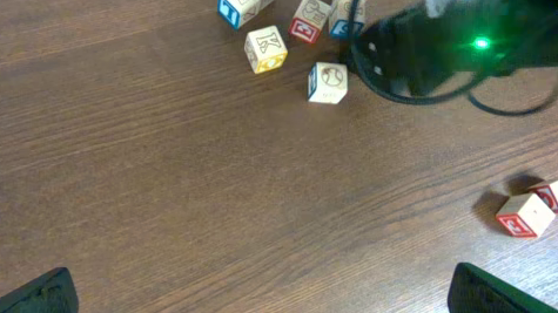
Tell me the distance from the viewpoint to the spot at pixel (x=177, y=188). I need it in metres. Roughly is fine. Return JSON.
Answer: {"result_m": 0.34}
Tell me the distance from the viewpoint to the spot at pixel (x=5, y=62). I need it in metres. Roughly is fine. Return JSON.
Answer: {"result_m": 0.34}
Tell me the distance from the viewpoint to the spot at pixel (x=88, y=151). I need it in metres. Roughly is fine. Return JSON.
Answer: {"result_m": 0.33}
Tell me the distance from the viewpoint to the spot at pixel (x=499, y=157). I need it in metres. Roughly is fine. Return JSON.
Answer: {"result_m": 0.42}
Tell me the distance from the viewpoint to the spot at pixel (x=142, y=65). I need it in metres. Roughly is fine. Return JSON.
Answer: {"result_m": 0.36}
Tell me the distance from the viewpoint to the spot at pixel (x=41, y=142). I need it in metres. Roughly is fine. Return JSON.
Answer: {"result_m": 0.32}
